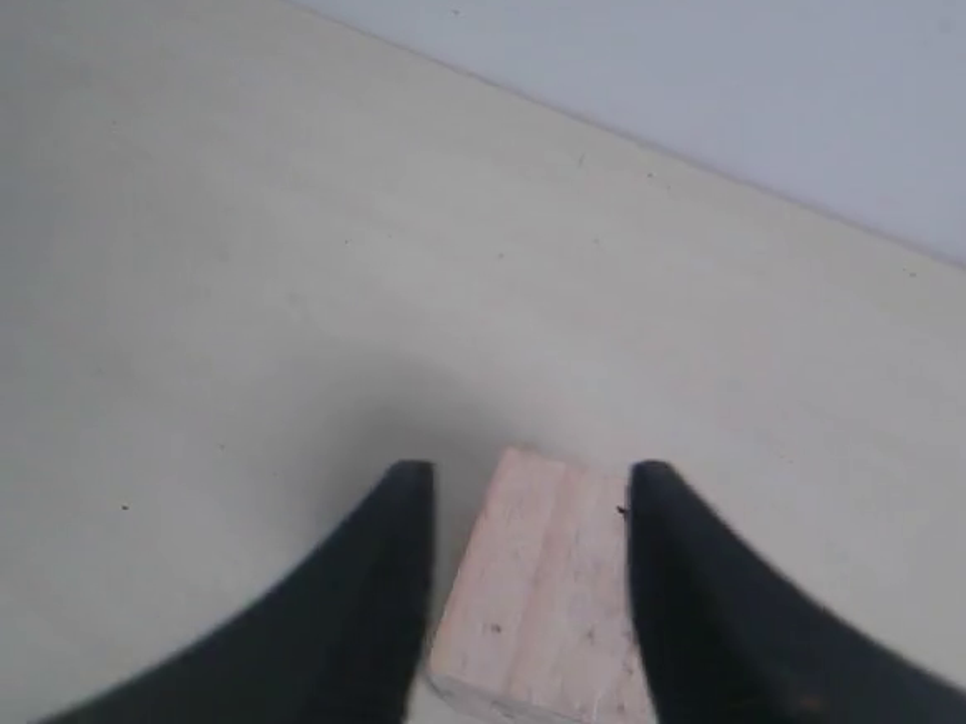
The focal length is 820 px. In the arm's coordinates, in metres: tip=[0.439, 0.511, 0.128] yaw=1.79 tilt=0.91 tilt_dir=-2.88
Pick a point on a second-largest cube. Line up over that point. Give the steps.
Second-largest cube: pixel (548, 585)
Going straight down, the gripper lands at: (539, 625)
Gap right in the image ≈ 0.002 m
Gap up in the image ≈ 0.010 m
Image right, in the arm's axes = (cos(yaw), sin(yaw)) = (cos(1.79), sin(1.79)) = (-0.217, 0.976)
Image up, in the arm's axes = (-sin(yaw), cos(yaw)) = (-0.976, -0.217)
Move = gap right * image right + gap up * image up = 0.002 * (-0.217, 0.976) + 0.010 * (-0.976, -0.217) = (-0.010, 0.000) m
Goal = tip + move = (0.439, 0.511) + (-0.010, 0.000) = (0.429, 0.511) m
Length of the move = sqrt((-0.010)^2 + 0.000^2) = 0.010 m
Lined up to begin with (within 0.02 m)? 0.010 < 0.02, so yes
